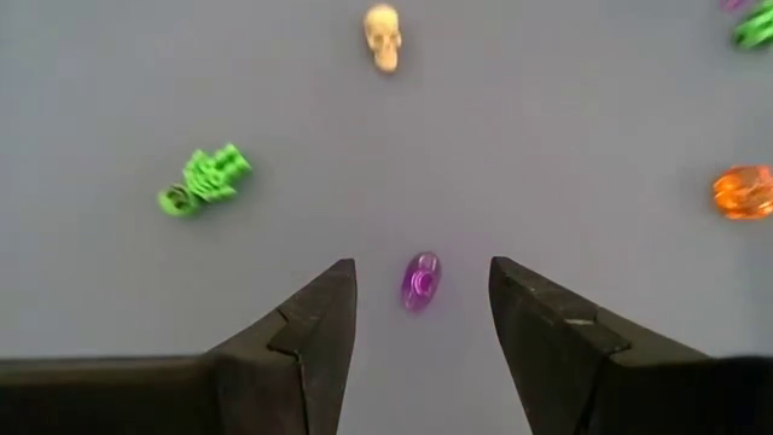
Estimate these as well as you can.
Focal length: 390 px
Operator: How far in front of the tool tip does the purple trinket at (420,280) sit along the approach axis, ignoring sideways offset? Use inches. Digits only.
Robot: 1.7
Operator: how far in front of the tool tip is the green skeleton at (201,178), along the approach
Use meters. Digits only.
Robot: 0.048
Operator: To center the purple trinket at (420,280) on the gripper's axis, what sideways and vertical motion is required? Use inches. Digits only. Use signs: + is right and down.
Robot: (0.1, 0.9)
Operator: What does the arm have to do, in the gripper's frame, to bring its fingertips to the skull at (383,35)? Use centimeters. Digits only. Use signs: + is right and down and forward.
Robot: (-1.2, -6.9, 8.0)
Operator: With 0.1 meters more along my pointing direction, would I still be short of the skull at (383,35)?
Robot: No.
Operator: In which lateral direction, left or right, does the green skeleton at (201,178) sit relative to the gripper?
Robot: left
